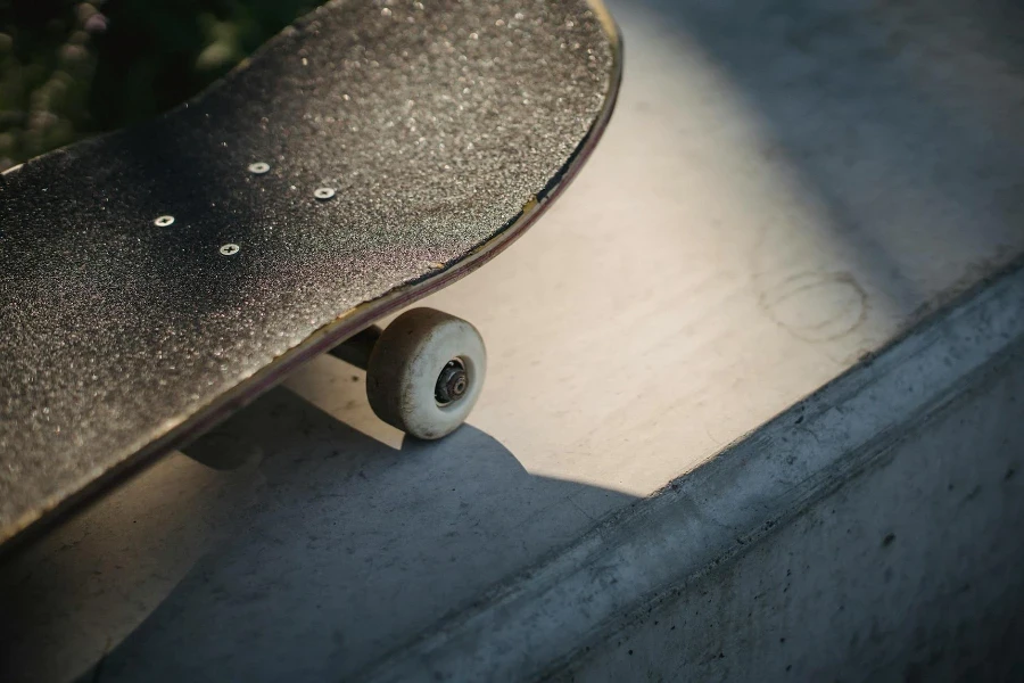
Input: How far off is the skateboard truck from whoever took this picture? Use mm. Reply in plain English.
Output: Somewhere near 590 mm.
